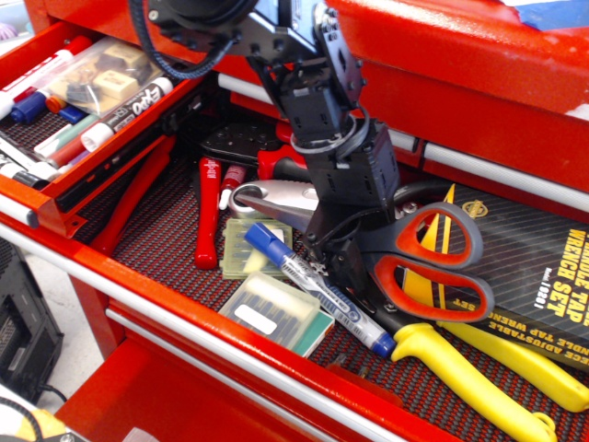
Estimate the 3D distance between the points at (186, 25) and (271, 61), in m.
0.059
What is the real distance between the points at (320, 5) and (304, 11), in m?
0.022
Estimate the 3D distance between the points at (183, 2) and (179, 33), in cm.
2.9
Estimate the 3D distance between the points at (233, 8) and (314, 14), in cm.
6.8
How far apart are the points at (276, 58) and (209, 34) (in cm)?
4.4
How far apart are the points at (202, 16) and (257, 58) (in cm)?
7.4
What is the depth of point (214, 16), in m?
0.214
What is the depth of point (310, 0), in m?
0.264
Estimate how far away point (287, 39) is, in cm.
25.1
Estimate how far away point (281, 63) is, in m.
0.284
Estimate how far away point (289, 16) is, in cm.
25.0
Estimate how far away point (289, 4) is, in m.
0.250
